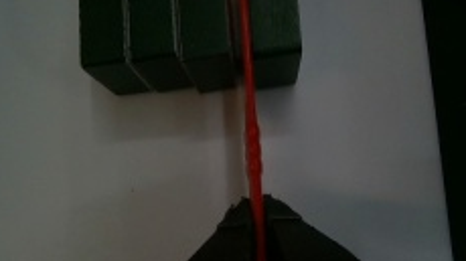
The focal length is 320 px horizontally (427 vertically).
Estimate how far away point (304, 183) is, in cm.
15.8
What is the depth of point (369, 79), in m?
0.159
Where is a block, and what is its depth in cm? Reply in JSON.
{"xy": [207, 55], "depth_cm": 12.8}
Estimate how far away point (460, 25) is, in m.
0.156
